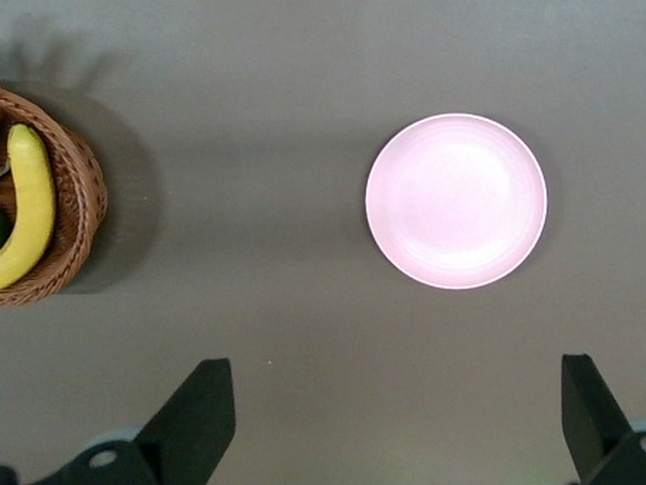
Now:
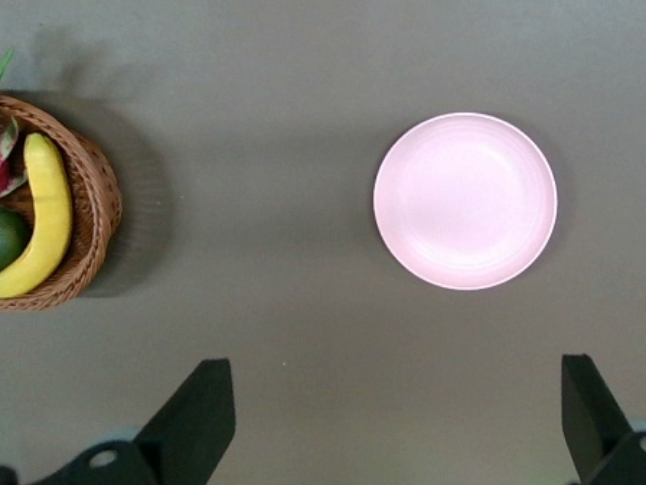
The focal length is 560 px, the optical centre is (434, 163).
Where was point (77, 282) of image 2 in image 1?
[59, 277]
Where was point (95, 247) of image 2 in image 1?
[80, 241]
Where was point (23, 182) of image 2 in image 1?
[4, 173]
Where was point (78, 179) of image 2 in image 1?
[63, 172]
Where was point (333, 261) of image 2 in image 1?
[323, 259]
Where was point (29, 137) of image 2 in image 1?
[14, 128]
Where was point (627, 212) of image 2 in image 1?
[614, 215]
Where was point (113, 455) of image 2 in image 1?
on the gripper
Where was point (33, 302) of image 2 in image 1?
[12, 297]
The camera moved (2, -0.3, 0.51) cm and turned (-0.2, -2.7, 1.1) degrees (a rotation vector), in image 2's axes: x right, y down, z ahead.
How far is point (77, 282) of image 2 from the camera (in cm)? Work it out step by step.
In image 1: (59, 277)
Lens distortion: small
With the camera's turn undone = (59, 277) rotated by (0.2, 2.7, -1.1) degrees = (98, 278)
Disparity in x = 98 − 77 = 21 px
Pixels from centre = 98 − 434 = -336 px
Depth = (focal length × move right − pixels from centre × move ahead) ÷ disparity = (560 × 2 − (-336) × 0.51) ÷ 21 = (1120 − (-171.36)) ÷ 21 = 1291.36 ÷ 21 = 61.5 cm
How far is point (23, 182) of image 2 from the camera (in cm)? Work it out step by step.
In image 1: (4, 173)
Lens distortion: too large to triangulate
Depth ≈ 63.6 cm
